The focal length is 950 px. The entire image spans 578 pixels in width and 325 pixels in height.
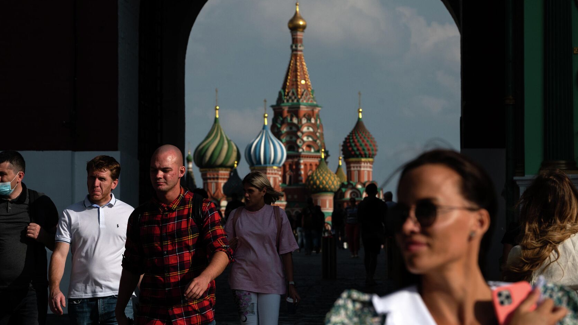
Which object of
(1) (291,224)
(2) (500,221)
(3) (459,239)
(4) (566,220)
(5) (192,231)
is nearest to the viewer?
(3) (459,239)

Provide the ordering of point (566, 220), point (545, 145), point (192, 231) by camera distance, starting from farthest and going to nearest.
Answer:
point (545, 145) → point (192, 231) → point (566, 220)

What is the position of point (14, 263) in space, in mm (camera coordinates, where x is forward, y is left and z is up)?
(5703, 1645, -603)

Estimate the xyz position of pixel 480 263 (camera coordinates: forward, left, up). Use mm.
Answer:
(2223, -452, -237)

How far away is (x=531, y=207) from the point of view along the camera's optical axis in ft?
13.4

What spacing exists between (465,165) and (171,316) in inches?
117

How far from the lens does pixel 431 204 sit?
2026mm

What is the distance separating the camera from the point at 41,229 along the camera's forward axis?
5.75 metres

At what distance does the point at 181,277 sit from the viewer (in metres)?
4.84

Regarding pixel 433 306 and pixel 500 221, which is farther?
pixel 500 221

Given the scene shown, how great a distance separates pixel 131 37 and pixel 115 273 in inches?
271

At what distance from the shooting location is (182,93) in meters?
16.5

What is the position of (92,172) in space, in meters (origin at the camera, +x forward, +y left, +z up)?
(5.56, 1.15, -0.06)

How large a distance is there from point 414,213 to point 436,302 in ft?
0.66

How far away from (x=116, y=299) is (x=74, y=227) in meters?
0.49

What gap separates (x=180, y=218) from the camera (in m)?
4.90

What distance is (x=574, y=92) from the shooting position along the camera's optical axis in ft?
36.3

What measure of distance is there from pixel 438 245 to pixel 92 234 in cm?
376

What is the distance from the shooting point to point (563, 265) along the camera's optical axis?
13.3ft

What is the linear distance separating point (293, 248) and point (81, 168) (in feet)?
17.2

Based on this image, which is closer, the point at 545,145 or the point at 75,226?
the point at 75,226

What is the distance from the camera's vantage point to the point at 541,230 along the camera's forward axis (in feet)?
13.3

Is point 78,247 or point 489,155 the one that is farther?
point 489,155
